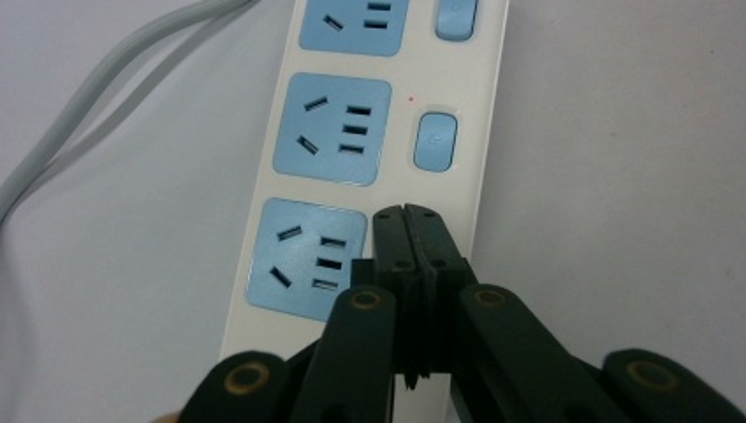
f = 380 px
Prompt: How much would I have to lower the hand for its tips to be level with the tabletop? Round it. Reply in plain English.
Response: The drop is 1 in.

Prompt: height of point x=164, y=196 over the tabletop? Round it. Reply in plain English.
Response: Its height is 0 in.

